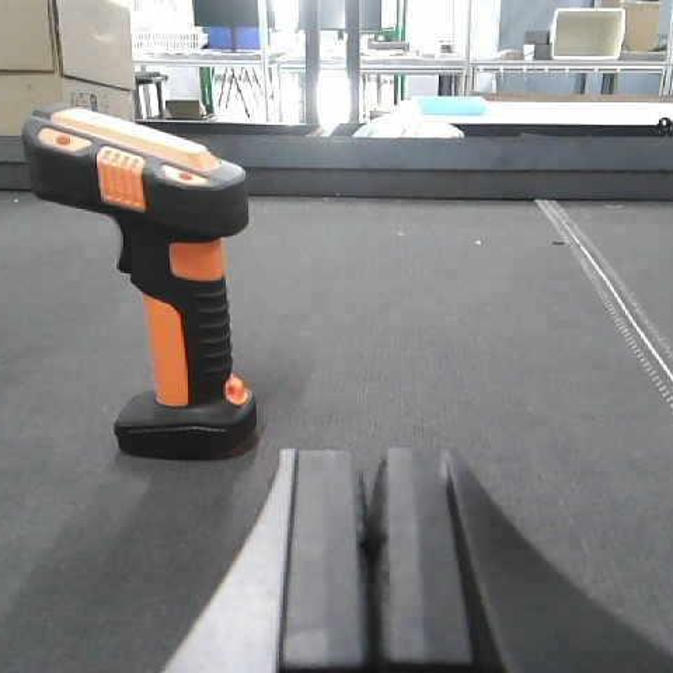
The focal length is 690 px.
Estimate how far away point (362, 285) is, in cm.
64.1
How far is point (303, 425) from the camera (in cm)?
41.3
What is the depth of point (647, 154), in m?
0.91
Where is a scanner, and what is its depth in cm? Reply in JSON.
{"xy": [173, 281], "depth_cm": 35.2}
